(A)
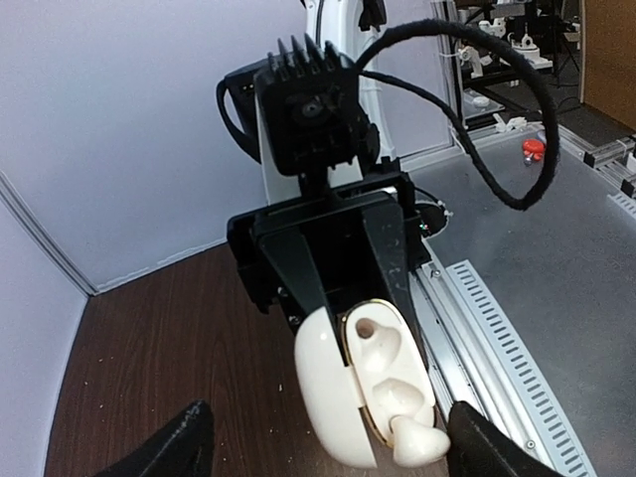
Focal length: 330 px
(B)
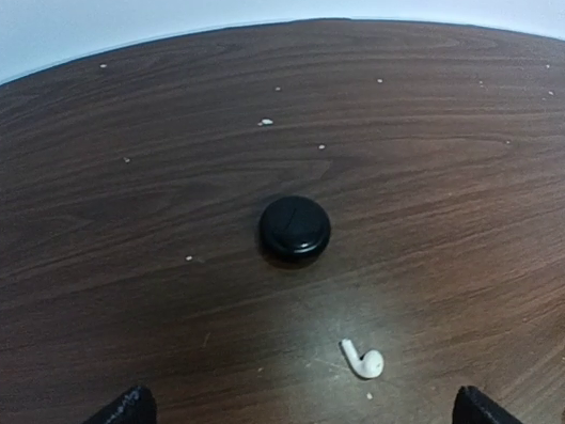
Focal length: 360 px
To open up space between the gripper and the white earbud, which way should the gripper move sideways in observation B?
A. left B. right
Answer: A.
